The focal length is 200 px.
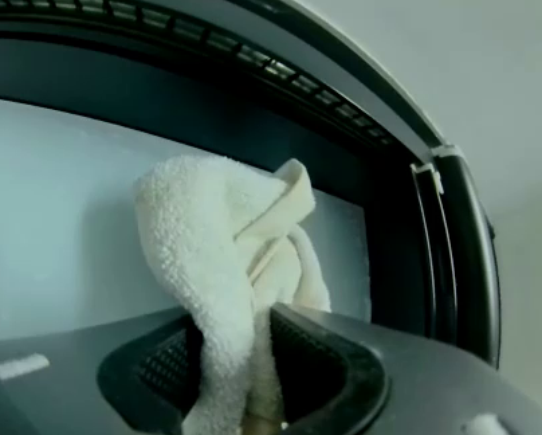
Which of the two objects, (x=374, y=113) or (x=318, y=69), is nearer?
(x=318, y=69)

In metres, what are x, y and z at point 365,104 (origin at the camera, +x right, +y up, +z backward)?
(0.057, 0.065, -0.104)

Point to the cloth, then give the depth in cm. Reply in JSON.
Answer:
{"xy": [207, 234], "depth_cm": 8.5}

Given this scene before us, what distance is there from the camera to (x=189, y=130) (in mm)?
120

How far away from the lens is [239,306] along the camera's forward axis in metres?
0.084

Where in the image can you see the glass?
(3, 208)

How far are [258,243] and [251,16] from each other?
11.5cm

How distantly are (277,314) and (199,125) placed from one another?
0.388 feet

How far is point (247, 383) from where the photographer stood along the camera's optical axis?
0.264 ft

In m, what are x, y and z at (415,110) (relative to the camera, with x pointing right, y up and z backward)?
(0.150, 0.104, -0.170)

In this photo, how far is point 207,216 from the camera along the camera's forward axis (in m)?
0.087

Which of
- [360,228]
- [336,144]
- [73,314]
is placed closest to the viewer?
[73,314]

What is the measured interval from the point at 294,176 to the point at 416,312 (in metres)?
0.160

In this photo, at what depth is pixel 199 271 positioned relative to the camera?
0.263ft

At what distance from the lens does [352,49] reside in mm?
121

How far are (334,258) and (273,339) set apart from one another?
0.107 meters

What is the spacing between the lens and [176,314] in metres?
0.077

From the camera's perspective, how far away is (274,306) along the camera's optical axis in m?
0.099
